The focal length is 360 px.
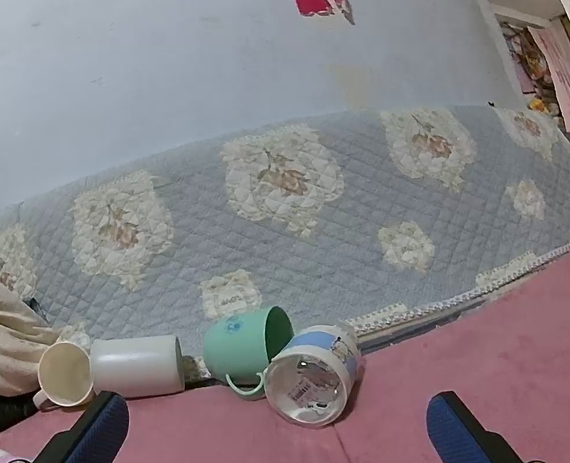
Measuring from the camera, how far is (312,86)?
695mm

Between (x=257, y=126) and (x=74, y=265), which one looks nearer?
(x=74, y=265)

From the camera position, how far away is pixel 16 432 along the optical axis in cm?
28.2

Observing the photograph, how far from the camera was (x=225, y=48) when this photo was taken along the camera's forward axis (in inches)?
26.82

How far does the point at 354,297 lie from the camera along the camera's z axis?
51.7 centimetres

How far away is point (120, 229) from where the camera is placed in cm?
56.5

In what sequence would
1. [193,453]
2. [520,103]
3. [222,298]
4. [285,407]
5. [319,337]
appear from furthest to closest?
[520,103], [222,298], [319,337], [285,407], [193,453]

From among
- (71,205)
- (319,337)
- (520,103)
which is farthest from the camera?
(520,103)

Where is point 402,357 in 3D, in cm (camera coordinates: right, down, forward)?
(13.4, 13.9, 37.4)

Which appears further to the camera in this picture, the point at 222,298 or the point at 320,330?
the point at 222,298

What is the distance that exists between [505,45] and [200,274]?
945 mm

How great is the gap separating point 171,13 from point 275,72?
0.927 feet

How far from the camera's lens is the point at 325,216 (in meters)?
0.572

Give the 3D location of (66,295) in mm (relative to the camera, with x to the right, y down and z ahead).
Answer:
(-378, 97, 534)

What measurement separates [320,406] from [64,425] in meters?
0.288

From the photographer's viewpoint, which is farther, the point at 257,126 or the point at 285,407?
the point at 257,126

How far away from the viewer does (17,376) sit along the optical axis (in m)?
0.335

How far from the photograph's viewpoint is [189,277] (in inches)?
21.37

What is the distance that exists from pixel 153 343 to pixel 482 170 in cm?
62.3

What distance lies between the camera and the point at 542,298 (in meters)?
0.382

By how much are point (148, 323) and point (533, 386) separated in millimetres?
512

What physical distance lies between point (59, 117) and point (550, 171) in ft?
3.438

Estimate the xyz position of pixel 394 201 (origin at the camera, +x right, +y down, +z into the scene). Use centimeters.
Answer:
(18.2, -5.4, 58.2)
